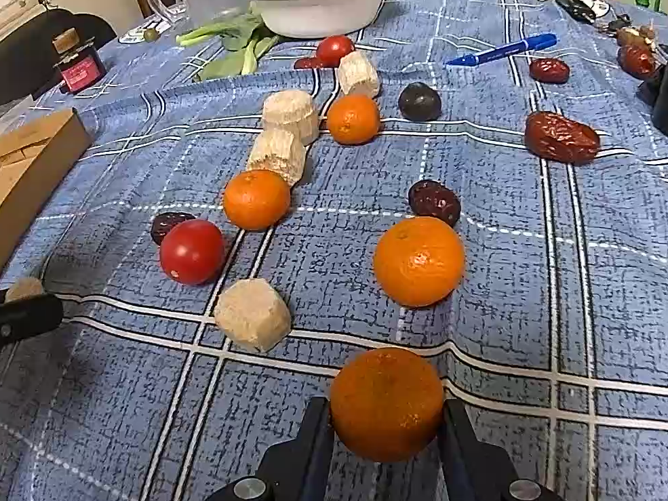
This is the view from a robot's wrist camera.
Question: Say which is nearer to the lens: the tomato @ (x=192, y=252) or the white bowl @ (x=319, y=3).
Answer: the tomato

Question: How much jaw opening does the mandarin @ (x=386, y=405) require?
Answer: around 1.2 inches

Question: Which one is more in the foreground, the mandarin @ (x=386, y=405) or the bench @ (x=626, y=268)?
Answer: the mandarin

